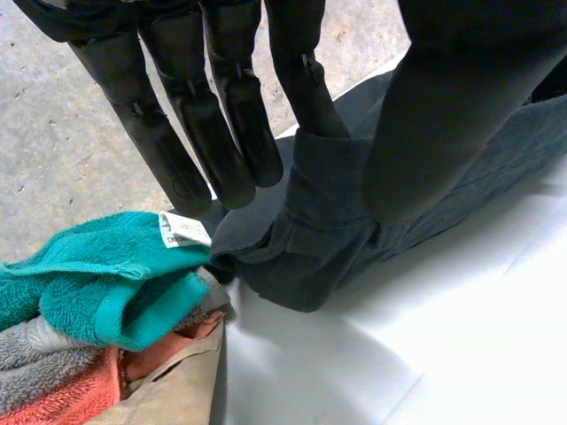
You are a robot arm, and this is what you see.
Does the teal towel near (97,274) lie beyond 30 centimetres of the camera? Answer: No.
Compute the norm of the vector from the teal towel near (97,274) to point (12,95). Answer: 43.6 centimetres.
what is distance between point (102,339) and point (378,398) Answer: 14.7 centimetres.
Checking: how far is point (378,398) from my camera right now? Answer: 16.8 centimetres.
